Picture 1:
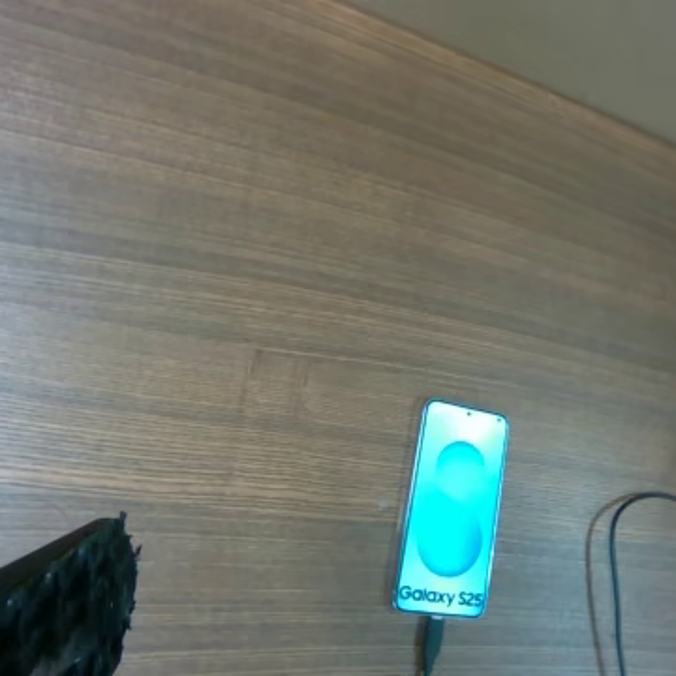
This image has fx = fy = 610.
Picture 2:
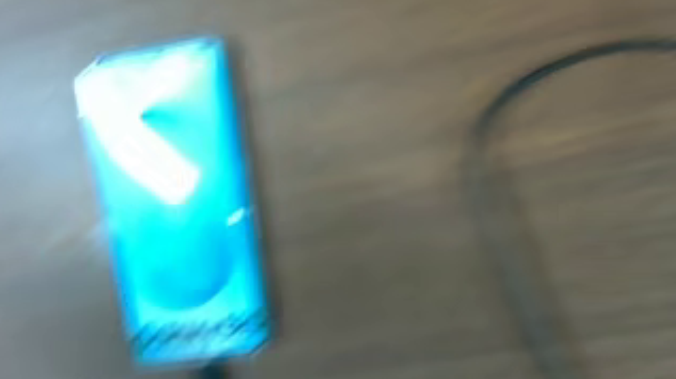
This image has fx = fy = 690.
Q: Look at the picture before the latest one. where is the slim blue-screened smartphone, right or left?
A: right
